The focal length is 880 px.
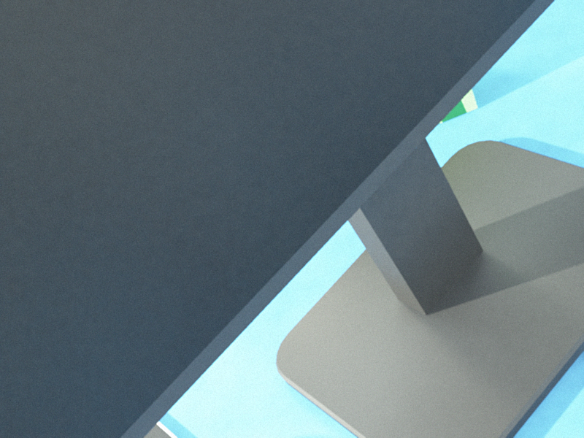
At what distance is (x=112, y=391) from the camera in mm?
399

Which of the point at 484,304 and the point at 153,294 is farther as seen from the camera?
the point at 484,304

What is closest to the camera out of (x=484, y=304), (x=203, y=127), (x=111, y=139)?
(x=111, y=139)

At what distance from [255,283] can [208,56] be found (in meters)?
0.12

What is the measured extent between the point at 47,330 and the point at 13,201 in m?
0.06

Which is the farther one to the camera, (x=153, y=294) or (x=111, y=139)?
(x=153, y=294)

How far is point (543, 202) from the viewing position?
1.794 ft

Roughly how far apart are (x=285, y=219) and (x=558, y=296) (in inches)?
6.77

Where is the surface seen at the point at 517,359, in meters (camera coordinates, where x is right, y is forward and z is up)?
(0.123, 0.480, -0.076)

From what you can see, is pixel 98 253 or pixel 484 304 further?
pixel 484 304

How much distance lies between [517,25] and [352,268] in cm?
19.2

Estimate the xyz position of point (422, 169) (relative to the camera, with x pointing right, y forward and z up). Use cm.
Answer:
(7.2, 48.9, 2.7)

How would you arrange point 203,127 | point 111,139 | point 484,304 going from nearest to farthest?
point 111,139 < point 203,127 < point 484,304

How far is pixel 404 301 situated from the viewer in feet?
1.77

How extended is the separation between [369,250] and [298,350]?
0.09m

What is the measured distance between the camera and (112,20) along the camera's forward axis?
34.5 cm

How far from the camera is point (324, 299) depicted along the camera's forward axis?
22.82 inches

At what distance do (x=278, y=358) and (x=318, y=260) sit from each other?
3.45 inches

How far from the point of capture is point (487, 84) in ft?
2.19

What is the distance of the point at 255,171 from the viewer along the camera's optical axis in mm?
409

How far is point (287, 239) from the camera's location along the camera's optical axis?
1.421 feet

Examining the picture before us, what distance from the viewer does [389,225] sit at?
48.7 cm

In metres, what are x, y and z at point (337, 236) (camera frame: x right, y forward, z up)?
(0.033, 0.631, -0.012)
